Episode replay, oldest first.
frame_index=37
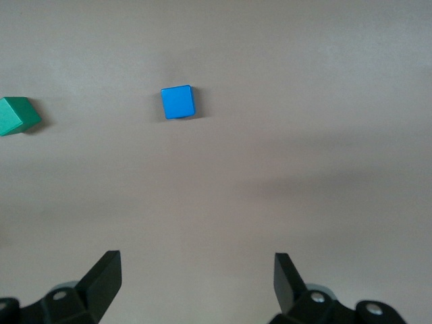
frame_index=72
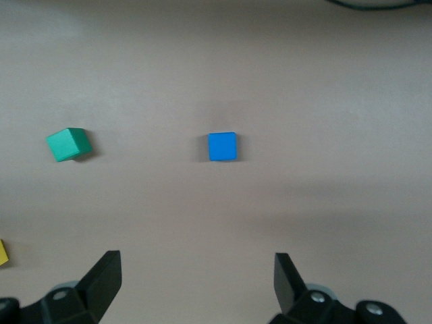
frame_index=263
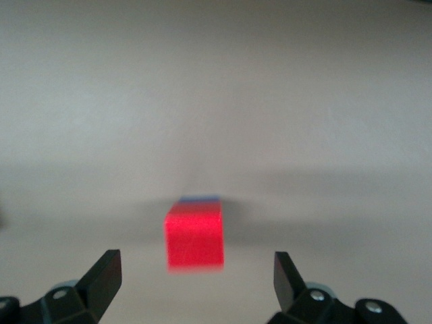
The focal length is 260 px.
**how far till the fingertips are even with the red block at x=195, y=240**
6.3 cm

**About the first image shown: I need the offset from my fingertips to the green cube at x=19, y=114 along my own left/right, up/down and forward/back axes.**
31.5 cm to the left, 10.9 cm up, 28.1 cm forward

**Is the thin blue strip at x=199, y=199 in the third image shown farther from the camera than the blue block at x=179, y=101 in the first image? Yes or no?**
no

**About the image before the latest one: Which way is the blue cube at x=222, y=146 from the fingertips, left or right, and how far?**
2.2 cm to the right

